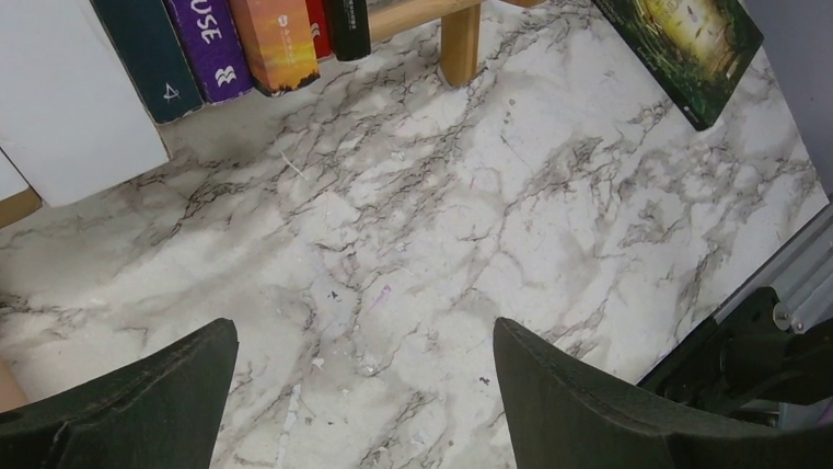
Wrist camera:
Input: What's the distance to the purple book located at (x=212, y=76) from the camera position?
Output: Around 18.8 cm
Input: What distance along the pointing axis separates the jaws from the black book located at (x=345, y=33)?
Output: Around 12.7 cm
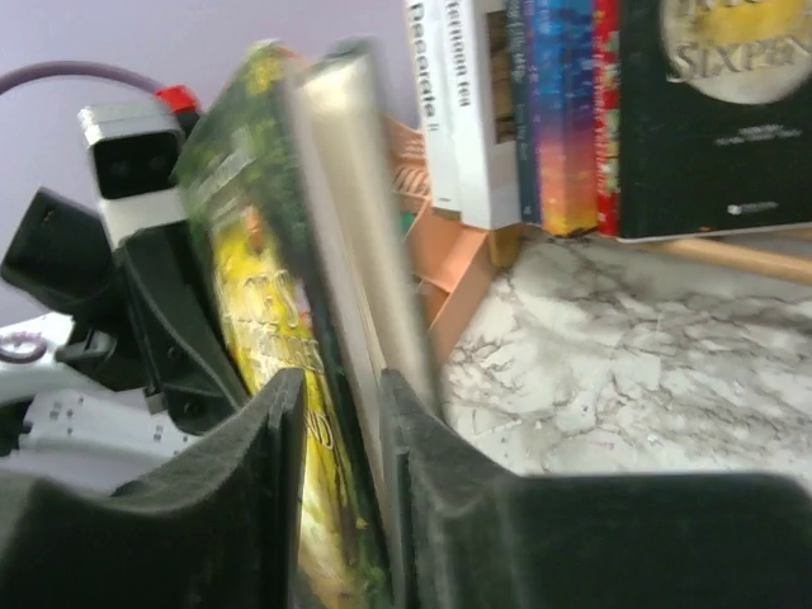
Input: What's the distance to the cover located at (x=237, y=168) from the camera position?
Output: Around 17.4 cm
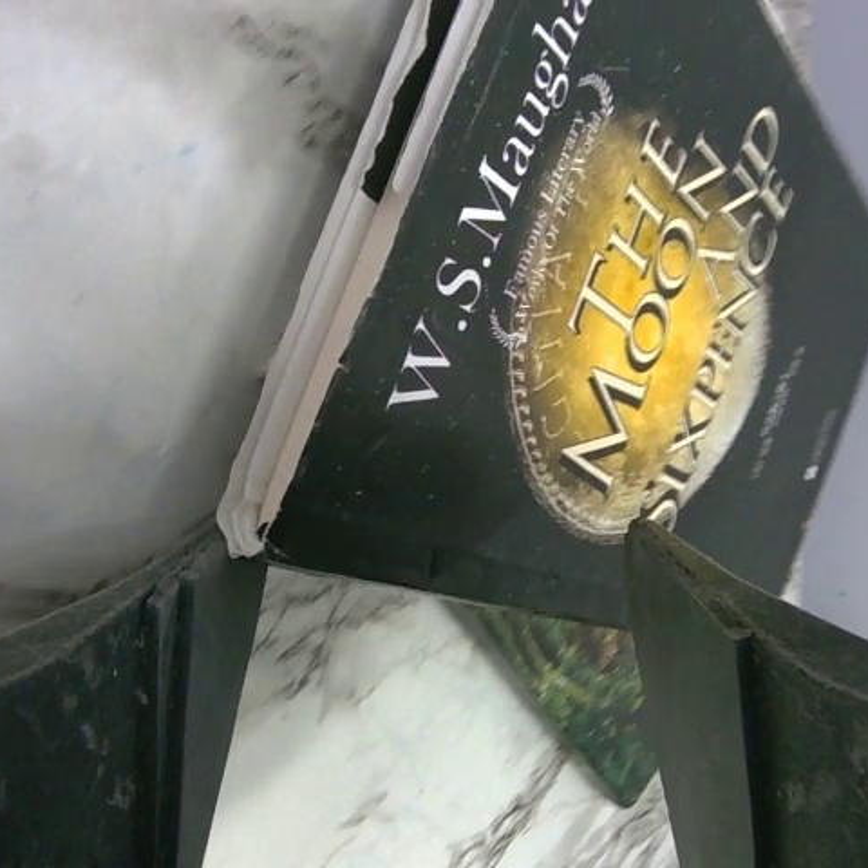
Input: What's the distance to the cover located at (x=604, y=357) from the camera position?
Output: Around 17.0 cm
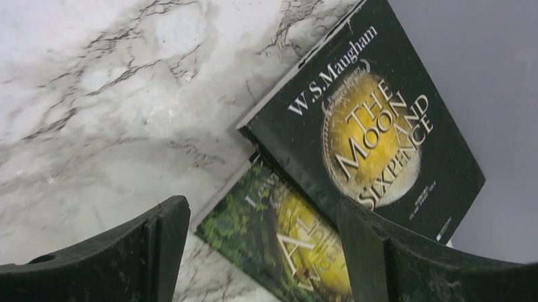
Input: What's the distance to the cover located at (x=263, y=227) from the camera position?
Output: Around 21.4 cm
